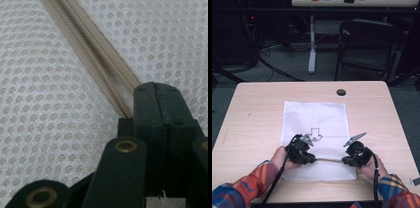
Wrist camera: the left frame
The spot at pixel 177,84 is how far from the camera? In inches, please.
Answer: Around 4 in.
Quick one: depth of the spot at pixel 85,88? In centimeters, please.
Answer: Its depth is about 11 cm.
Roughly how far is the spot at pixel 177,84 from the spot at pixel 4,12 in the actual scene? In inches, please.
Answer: Straight line: 3 in.
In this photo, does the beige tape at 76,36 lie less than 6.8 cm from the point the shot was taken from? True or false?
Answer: False
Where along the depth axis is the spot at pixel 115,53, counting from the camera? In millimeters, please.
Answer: 110 mm from the camera.
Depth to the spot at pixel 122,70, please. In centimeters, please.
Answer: Depth: 11 cm.
